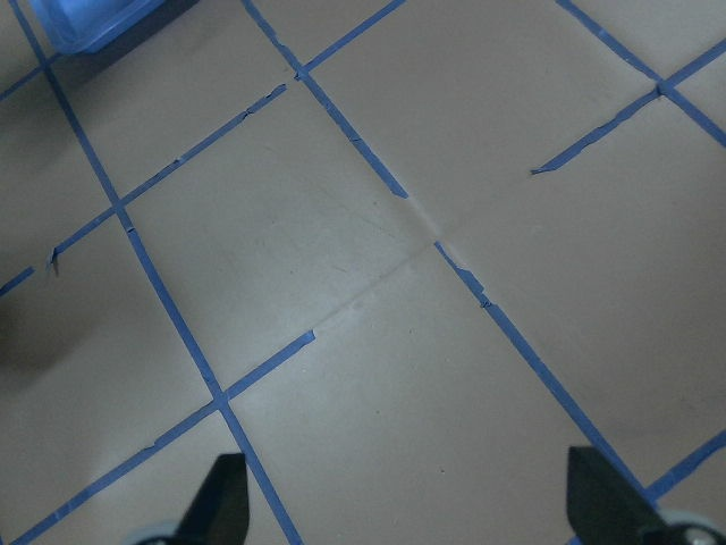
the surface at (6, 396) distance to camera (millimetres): 518
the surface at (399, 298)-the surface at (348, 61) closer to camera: surface at (399, 298)
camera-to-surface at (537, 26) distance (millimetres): 504
